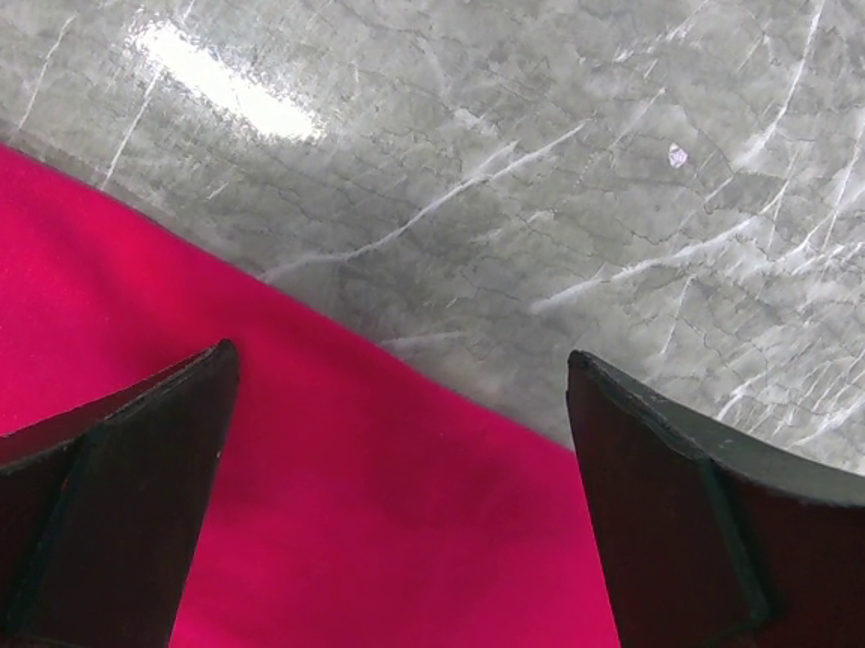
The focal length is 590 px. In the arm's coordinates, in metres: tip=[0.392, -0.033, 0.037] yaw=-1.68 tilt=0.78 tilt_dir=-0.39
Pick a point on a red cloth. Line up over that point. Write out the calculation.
Red cloth: pixel (390, 516)
Where the gripper would land: (382, 339)
Offset right in the picture ≈ 0.002 m
Offset up in the picture ≈ -0.056 m
Picture right, in the arm's axes = (cos(yaw), sin(yaw)) = (cos(-1.68), sin(-1.68)) = (-0.109, -0.994)
Picture up, in the arm's axes = (-sin(yaw), cos(yaw)) = (0.994, -0.109)
Move = offset right × picture right + offset up × picture up = 0.002 × (-0.109, -0.994) + (-0.056) × (0.994, -0.109) = (-0.056, 0.004) m
Goal = tip + move = (0.392, -0.033) + (-0.056, 0.004) = (0.336, -0.029) m
Length of the move = √((-0.056)² + 0.004²) = 0.056 m
Lined up already (within 0.02 m)? 0.056 ≥ 0.02, so no
